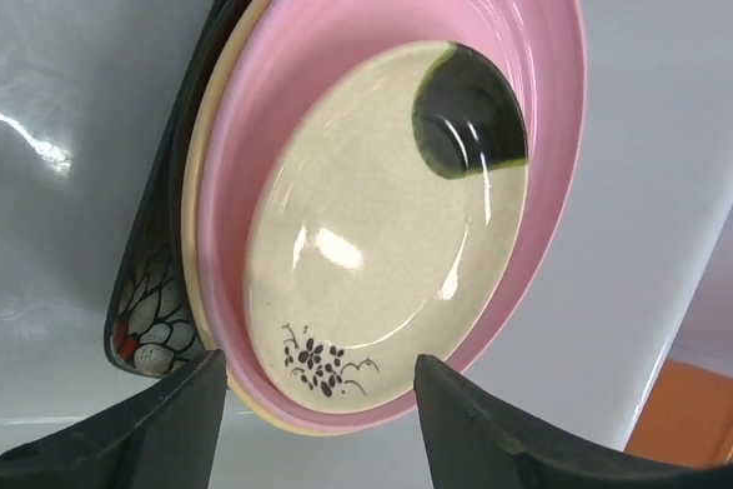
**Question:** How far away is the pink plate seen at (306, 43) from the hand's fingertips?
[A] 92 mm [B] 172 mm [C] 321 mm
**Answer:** [A] 92 mm

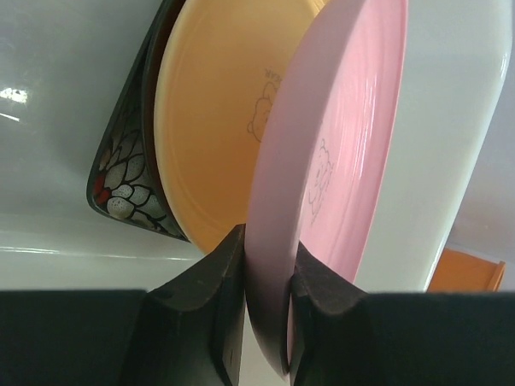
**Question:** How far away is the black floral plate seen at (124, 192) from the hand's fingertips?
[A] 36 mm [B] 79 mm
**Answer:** [B] 79 mm

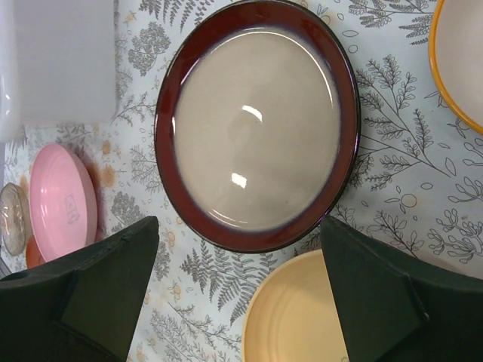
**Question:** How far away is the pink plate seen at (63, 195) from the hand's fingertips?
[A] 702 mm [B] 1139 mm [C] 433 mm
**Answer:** [C] 433 mm

